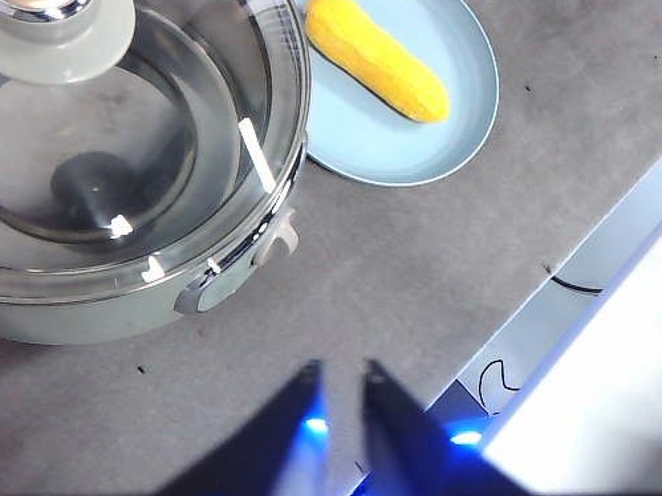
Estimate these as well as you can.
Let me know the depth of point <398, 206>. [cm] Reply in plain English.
The range from the camera to point <398, 206> is 46.2 centimetres.

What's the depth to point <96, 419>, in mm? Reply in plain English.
Point <96, 419> appears at a camera distance of 372 millimetres.

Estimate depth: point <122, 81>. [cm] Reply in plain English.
Point <122, 81> lies at roughly 37.3 centimetres from the camera.

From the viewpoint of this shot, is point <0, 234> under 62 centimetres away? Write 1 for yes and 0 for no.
1

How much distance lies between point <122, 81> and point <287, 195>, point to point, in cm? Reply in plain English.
The Euclidean distance from point <122, 81> to point <287, 195> measures 14.2 centimetres.

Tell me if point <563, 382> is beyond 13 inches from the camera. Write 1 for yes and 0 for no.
1

